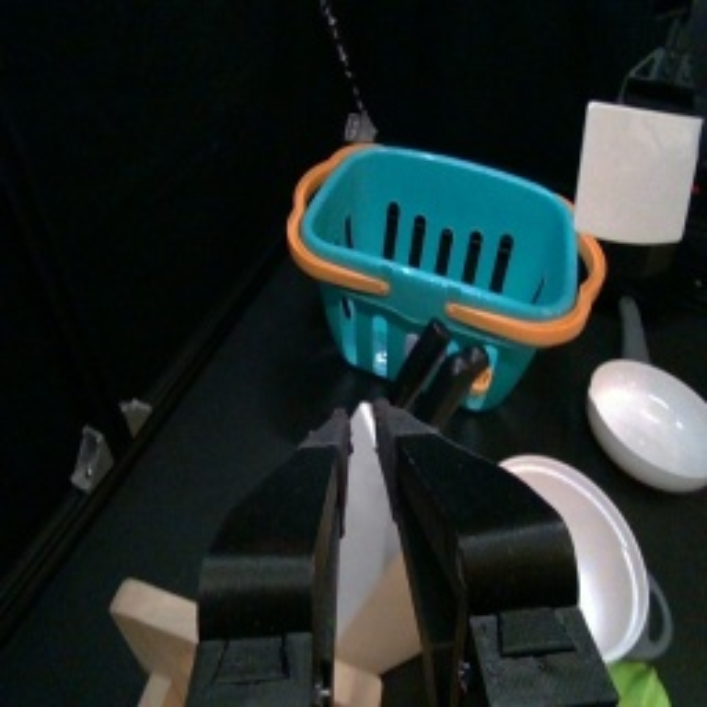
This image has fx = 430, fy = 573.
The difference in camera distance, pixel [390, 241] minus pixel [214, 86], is 10.1cm.
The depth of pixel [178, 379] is 42.3cm.
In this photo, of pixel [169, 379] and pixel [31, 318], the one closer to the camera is pixel [31, 318].
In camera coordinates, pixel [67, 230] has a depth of 29.7cm.
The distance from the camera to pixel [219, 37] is 41.1cm.
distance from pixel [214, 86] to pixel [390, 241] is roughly 22.5cm
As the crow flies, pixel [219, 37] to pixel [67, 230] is 21.1cm.
